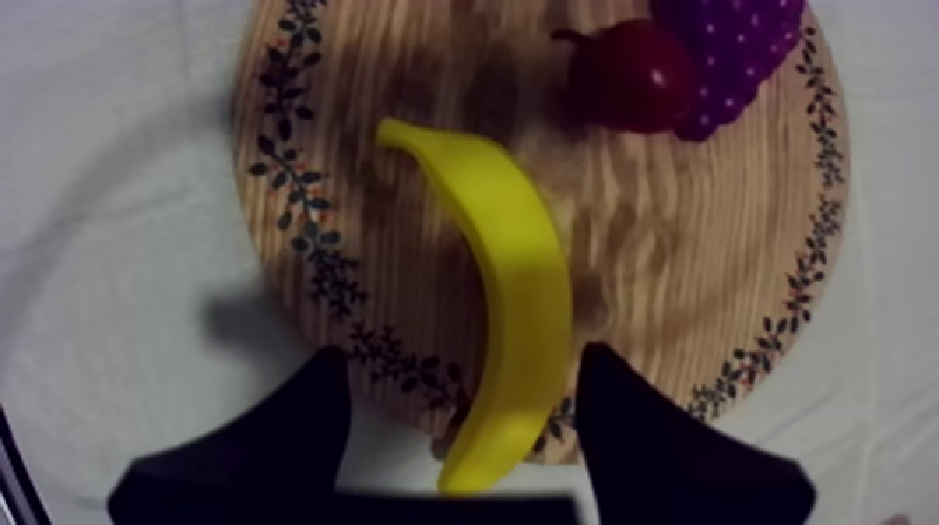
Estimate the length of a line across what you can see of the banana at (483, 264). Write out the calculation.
Actual size ≈ 12.3 cm
Opposite edges: (460, 133), (518, 463)
Size in pixels = √((518 − 460)² + (463 − 133)²) = 335 px
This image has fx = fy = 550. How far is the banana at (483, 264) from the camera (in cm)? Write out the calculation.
Distance from the camera = focal length × actual size / size in pixels = 550 × 12.3 / 335 = 20.2 cm
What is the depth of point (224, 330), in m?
0.201
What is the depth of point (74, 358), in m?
0.186
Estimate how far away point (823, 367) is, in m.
0.268
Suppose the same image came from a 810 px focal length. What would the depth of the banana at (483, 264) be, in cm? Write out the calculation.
Distance from the camera = focal length × actual size / size in pixels = 810 × 12.3 / 335 = 29.7 cm
